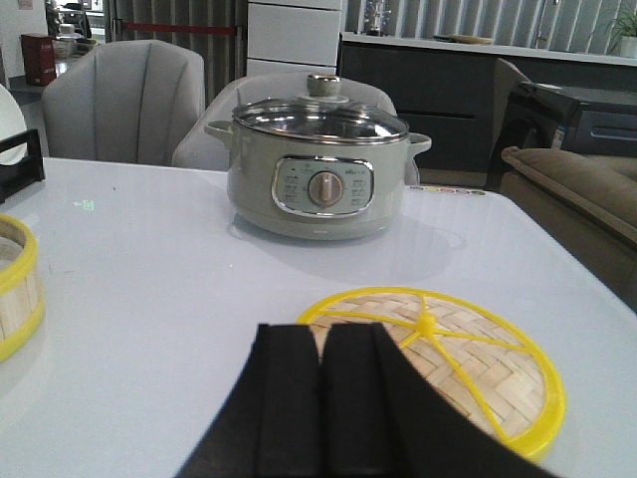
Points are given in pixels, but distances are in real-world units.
> Measure the straight-line distance from the spot at pixel (484, 247) to the spot at pixel (412, 260). Use a full sentence.
The Euclidean distance from the spot at pixel (484, 247) to the spot at pixel (412, 260) measures 0.124 m.
> What depth does the camera see the woven lid near (448, 359) at? Use a full sentence.
The camera is separated from the woven lid near (448, 359) by 0.371 m.
> In this picture, how far from the camera is the spot at pixel (221, 438)? Use a full sentence.
The range from the camera to the spot at pixel (221, 438) is 0.077 m.
> Tell me how far into the scene the spot at pixel (68, 441) sits, measured from the camera. Use a full sentence.
The range from the camera to the spot at pixel (68, 441) is 0.319 m.
> The spot at pixel (484, 247) vs the spot at pixel (89, 117): is the first one farther from the camera? Return a boolean.
false
> How far from the camera would you say the spot at pixel (144, 136) is? Use a full sentence.
The photo places the spot at pixel (144, 136) at a depth of 1.500 m.
> Estimate the camera's range to the spot at pixel (62, 327). Use a full sentence.
Relative to the camera, the spot at pixel (62, 327) sits at a depth of 0.428 m.
> Checking: how far is the spot at pixel (89, 117) from the woven lid near (448, 359)? Use a full sentence.
Between the spot at pixel (89, 117) and the woven lid near (448, 359), the distance is 1.433 m.
